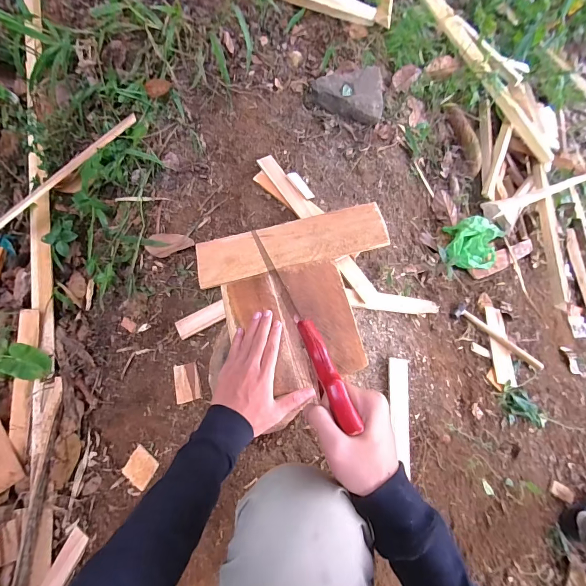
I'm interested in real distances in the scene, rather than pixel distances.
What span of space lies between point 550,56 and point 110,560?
1.985 meters

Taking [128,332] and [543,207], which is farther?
[543,207]

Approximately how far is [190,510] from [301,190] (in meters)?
0.634

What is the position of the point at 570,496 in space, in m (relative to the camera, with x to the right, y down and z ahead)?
(0.664, 0.487, 0.843)

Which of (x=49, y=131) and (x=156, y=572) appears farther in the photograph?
(x=49, y=131)

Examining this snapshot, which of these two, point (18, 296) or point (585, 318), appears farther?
point (585, 318)

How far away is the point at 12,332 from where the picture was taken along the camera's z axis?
33.80 inches

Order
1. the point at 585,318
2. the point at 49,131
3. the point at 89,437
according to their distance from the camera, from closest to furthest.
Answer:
the point at 89,437
the point at 49,131
the point at 585,318

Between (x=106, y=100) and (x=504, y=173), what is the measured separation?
120.1 cm

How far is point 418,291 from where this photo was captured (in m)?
0.853

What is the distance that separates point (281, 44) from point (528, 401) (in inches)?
40.59

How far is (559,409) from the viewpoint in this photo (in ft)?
2.905

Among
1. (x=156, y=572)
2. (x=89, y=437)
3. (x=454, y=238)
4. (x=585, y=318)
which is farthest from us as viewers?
(x=585, y=318)

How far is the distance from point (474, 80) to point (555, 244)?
0.532m

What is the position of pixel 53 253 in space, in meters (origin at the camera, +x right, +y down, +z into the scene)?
(-0.574, -0.094, 0.845)

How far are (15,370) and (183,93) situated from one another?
711 millimetres

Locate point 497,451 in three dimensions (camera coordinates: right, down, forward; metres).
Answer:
(0.453, 0.352, 0.780)

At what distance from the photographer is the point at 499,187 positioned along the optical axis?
3.634 ft

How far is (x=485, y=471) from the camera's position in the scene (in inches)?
29.85

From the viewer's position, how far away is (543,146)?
45.16 inches

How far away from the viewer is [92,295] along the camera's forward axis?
33.28 inches

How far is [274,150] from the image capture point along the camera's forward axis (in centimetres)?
81.5

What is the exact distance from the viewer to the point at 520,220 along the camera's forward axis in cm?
112.1
